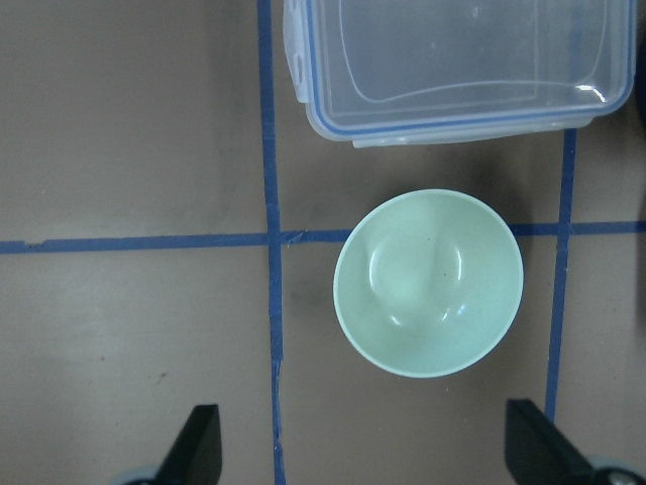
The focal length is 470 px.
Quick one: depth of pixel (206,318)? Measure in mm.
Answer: Looks like 381 millimeters.
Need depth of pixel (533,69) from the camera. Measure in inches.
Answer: Maybe 11.4 inches.
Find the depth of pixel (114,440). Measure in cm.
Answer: The camera is 39.4 centimeters from pixel (114,440).
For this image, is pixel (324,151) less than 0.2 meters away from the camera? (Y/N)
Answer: N
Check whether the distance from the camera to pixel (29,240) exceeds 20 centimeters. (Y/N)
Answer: Y
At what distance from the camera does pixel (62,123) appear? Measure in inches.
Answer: Depth: 13.7 inches.
